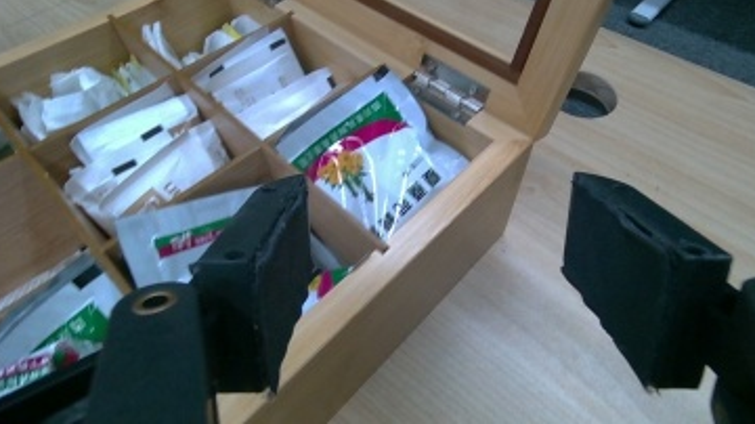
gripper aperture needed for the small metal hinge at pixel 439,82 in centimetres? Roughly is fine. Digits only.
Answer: 2
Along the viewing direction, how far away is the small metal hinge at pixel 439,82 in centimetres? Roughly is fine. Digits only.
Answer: 21
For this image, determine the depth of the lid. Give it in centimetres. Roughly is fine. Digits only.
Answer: 38
